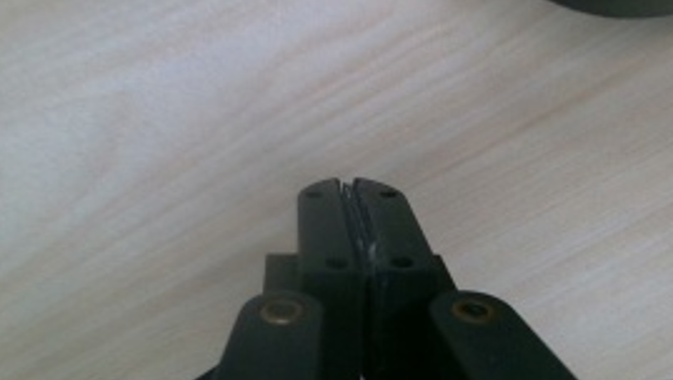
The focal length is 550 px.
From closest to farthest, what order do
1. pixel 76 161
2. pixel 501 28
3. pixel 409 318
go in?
pixel 409 318 < pixel 76 161 < pixel 501 28

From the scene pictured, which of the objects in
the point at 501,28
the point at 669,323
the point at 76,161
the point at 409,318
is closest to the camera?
the point at 409,318

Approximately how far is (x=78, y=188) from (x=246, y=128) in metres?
0.05

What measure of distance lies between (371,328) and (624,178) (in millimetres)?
136

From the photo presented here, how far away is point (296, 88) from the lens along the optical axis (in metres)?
0.16

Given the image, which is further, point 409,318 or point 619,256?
point 619,256

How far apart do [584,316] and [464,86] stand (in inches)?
3.44

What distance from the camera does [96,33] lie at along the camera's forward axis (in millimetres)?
149

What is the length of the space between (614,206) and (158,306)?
0.15 meters

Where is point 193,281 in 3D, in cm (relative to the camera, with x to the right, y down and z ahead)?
(-4.3, 2.7, 16.1)

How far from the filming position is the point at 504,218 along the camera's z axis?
0.18 metres

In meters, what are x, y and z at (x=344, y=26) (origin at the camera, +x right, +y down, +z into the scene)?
(0.002, -0.049, 0.162)

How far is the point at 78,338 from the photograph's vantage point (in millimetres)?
156

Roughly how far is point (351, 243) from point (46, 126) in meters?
0.11

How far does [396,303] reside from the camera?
82 mm

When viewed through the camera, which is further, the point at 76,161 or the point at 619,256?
the point at 619,256

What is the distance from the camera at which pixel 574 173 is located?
0.18 m

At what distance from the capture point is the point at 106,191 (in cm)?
15.3

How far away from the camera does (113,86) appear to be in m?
0.15

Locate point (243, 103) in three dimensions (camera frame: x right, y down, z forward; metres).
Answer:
(-0.027, -0.025, 0.158)

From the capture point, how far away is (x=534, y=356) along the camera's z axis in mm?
65

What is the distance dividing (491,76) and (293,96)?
62 mm

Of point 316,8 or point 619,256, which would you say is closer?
point 316,8
